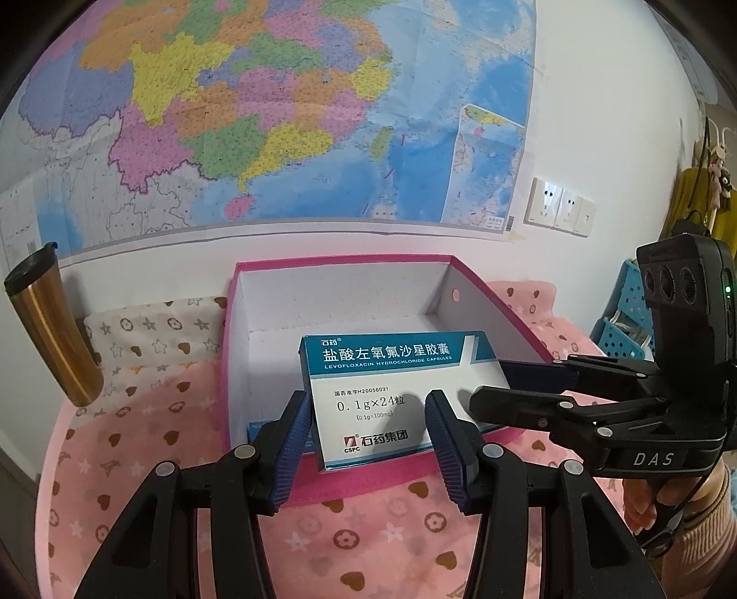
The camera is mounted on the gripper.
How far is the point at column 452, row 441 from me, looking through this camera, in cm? 8.3 cm
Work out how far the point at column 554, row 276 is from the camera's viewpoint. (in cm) 53.2 cm
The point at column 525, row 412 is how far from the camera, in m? 0.110 m
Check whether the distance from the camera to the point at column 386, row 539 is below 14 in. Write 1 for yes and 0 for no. 1
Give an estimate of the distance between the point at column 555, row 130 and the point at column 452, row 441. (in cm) 53.2 cm
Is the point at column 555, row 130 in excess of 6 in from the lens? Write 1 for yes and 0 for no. 1
